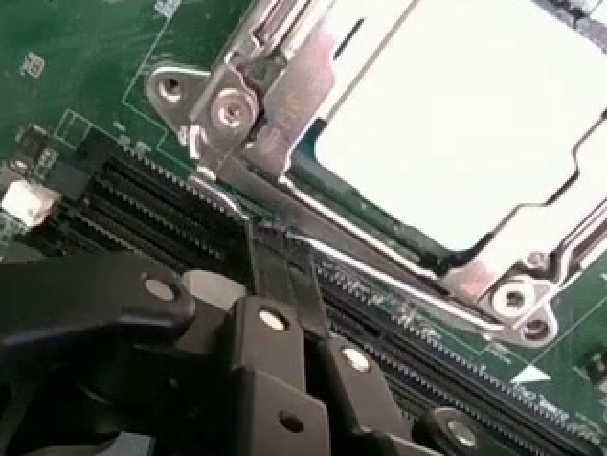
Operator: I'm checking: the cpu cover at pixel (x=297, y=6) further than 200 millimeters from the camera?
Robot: no
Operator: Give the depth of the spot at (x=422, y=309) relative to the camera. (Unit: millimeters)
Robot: 171
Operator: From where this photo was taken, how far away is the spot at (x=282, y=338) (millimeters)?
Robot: 118
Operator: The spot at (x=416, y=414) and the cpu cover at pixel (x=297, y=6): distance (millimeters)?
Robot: 96
